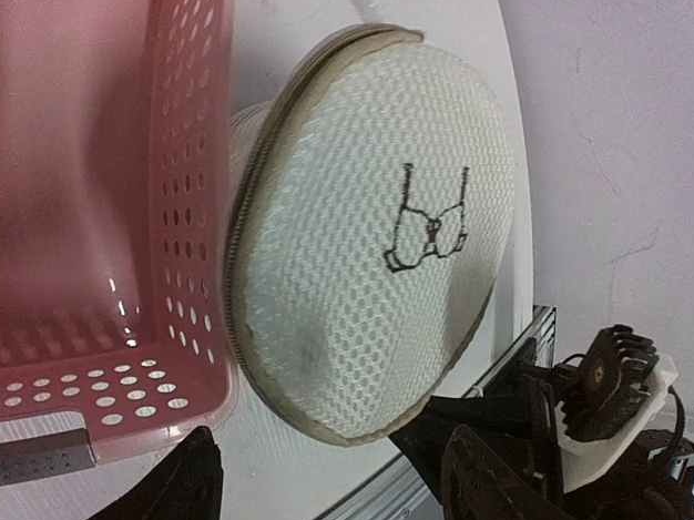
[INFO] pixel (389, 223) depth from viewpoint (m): 0.124
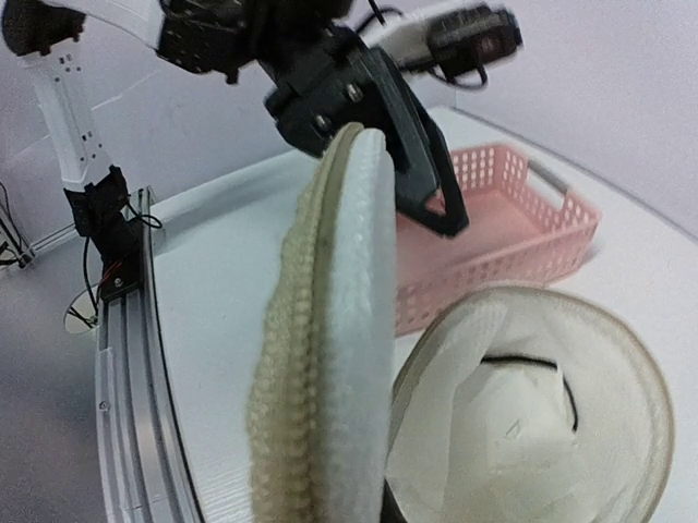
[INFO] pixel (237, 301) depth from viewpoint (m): 0.441
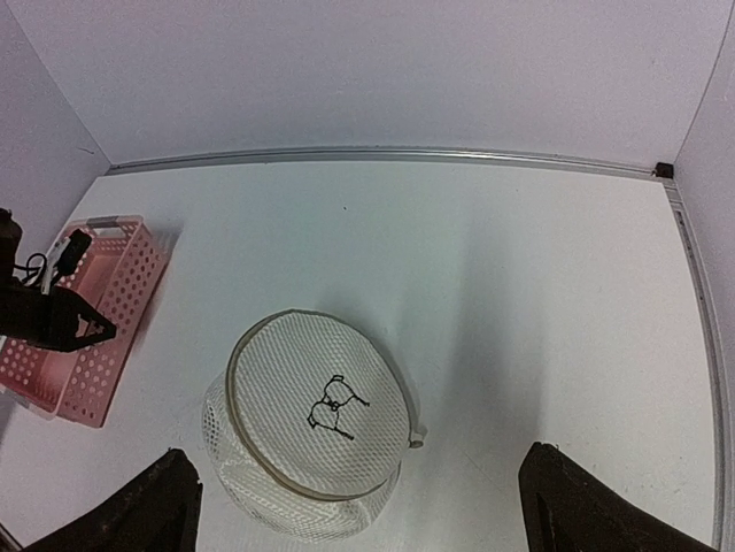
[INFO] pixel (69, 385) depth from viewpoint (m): 0.366
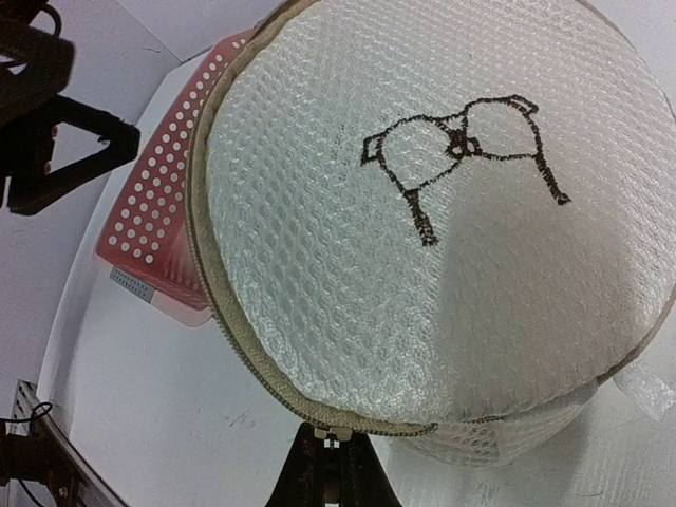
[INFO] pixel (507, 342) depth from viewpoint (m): 0.075
